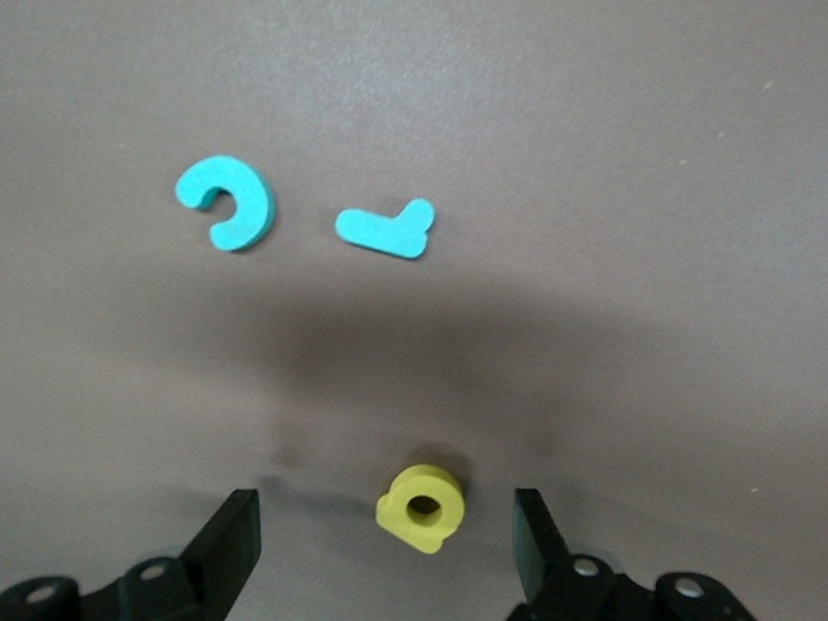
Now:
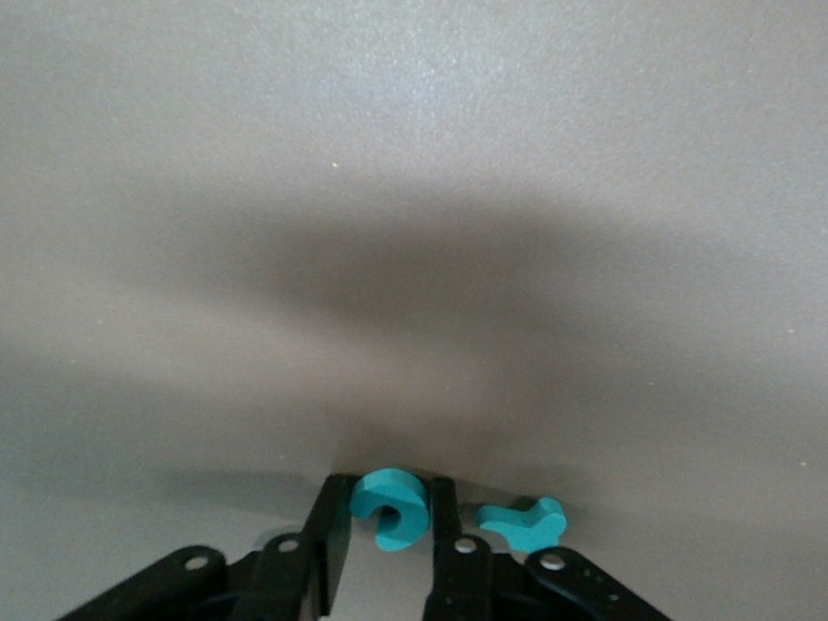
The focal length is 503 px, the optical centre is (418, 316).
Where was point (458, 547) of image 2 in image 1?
on the gripper
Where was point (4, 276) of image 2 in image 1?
out of view
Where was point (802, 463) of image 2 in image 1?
[679, 161]
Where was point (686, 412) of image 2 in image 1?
[555, 93]
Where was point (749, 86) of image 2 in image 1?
out of view
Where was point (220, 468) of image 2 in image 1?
[51, 161]
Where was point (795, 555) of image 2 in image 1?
[681, 278]
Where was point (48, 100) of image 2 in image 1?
out of view
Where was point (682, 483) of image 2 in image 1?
[558, 184]
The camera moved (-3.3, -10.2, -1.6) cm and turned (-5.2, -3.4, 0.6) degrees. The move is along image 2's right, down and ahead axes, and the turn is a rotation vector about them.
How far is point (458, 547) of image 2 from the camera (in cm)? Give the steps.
Same point in image 1: it moves with the camera, so can't triangulate
Estimated depth ≈ 11.6 cm
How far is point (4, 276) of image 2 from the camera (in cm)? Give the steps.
Same point in image 1: out of view, so can't triangulate
Estimated depth ≈ 13.8 cm
